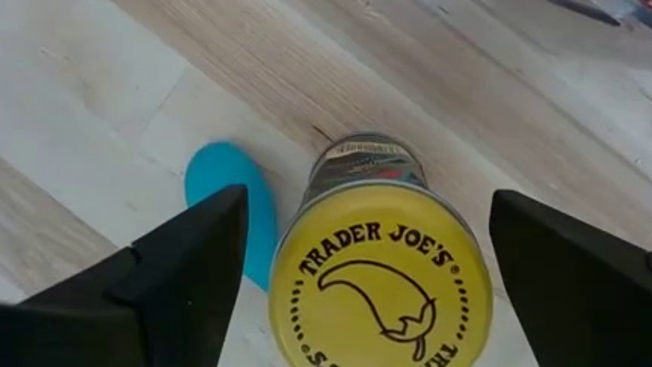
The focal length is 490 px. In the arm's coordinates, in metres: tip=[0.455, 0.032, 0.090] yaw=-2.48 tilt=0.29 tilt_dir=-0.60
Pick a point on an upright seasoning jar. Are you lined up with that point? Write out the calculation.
Upright seasoning jar: pixel (381, 278)
Where the gripper would land: (374, 208)
Offset right in the picture ≈ 0.002 m
Offset up in the picture ≈ -0.009 m
Picture right, in the arm's axes = (cos(yaw), sin(yaw)) = (cos(-2.48), sin(-2.48)) = (-0.789, -0.614)
Picture up, in the arm's axes = (-sin(yaw), cos(yaw)) = (0.614, -0.789)
Move = offset right × picture right + offset up × picture up = 0.002 × (-0.789, -0.614) + (-0.009) × (0.614, -0.789) = (-0.007, 0.006) m
Goal = tip + move = (0.455, 0.032) + (-0.007, 0.006) = (0.448, 0.038) m
Length of the move = √((-0.007)² + 0.006²) = 0.009 m
Lined up (within 0.02 m)? 0.009 < 0.02, so yes
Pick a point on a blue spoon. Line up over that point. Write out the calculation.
Blue spoon: pixel (221, 169)
Where the gripper would land: (374, 208)
Offset right in the picture ≈ -0.064 m
Offset up in the picture ≈ -0.009 m, after correcting for the viewing angle (in raw pixels, the point is above the landing spot)
Picture right, in the arm's axes = (cos(yaw), sin(yaw)) = (cos(-2.48), sin(-2.48)) = (-0.789, -0.614)
Picture up, in the arm's axes = (-sin(yaw), cos(yaw)) = (0.614, -0.789)
Move = offset right × picture right + offset up × picture up = -0.064 × (-0.789, -0.614) + (-0.009) × (0.614, -0.789) = (0.045, 0.046) m
Goal = tip + move = (0.455, 0.032) + (0.045, 0.046) = (0.500, 0.078) m
Length of the move = √(0.045² + 0.046²) = 0.064 m
Lined up before moving (within 0.02 m)? 0.064 ≥ 0.02, so no
